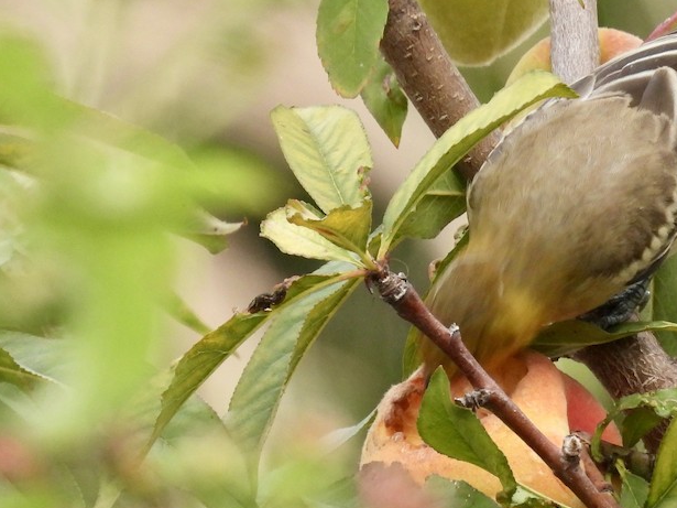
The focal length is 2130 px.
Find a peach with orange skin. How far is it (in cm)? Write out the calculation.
Pixel: (528, 468)
Endpoints: (374, 421), (618, 442)
Size in the image = sqrt((618 - 374)**2 + (442 - 421)**2) = 245 px
Real size ~ 5.3 cm
Distance from the camera = focal length * real size / size in the image = 2130 * 5.3 / 245 = 46.1 cm
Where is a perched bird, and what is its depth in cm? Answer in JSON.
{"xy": [596, 186], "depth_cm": 60.3}
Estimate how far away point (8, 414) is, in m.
0.43
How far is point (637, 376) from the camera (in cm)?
48.4
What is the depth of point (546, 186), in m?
0.59
